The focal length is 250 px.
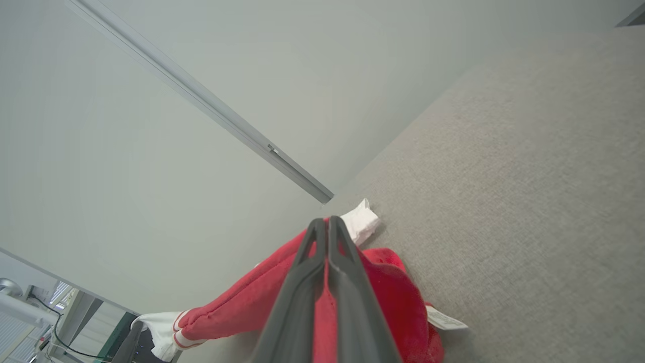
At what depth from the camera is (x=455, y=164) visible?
0.279 m

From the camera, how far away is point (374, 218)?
302mm

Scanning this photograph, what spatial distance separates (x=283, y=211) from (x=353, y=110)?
0.409 meters

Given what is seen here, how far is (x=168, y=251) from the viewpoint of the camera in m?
0.924

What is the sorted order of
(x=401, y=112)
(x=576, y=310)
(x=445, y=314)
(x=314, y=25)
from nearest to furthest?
(x=576, y=310)
(x=445, y=314)
(x=314, y=25)
(x=401, y=112)

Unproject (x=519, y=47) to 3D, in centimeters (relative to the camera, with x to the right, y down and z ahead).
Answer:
(27.4, -21.5, 33.7)

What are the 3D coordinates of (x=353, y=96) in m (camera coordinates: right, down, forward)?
(0.082, -0.284, 0.671)

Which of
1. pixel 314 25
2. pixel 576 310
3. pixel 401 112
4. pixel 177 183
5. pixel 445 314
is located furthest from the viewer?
pixel 177 183

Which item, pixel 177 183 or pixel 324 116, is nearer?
pixel 324 116

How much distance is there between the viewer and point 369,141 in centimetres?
73.7

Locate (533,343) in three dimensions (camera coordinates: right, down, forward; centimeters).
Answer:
(12.5, 8.5, 14.4)

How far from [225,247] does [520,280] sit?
0.922 meters

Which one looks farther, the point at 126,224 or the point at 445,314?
the point at 126,224

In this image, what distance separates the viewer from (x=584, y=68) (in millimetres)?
229

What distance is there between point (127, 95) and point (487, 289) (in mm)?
897

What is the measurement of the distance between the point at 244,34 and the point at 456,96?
0.519 metres

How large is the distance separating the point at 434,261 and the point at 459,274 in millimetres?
25

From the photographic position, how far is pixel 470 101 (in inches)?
13.38

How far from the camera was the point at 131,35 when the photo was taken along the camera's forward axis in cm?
59.9

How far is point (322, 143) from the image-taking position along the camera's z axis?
0.740 metres

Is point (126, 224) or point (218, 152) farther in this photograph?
point (126, 224)

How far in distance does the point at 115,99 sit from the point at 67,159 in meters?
0.275

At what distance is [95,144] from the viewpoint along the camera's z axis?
28.75 inches
